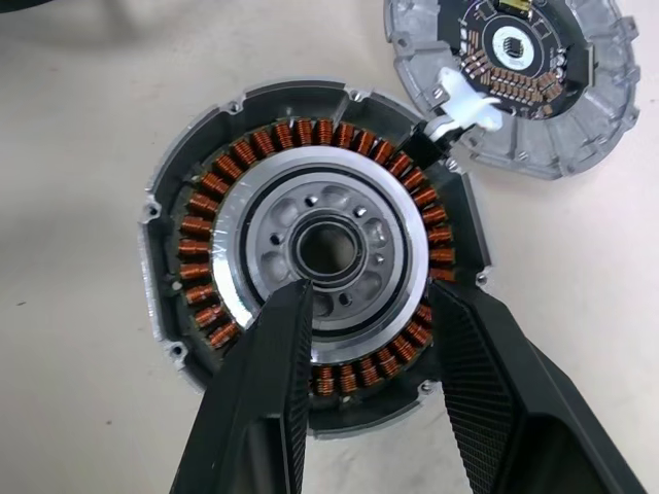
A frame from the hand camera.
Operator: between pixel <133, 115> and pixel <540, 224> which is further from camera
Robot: pixel <540, 224>
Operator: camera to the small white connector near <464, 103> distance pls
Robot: approximately 11.6 cm
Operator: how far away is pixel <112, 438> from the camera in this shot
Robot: approximately 10.8 cm
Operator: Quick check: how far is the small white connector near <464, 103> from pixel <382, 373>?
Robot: approximately 7.9 cm
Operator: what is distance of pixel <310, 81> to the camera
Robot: approximately 10.8 cm
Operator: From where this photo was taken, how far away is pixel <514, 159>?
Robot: approximately 11.8 cm
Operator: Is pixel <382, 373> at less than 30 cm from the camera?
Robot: yes
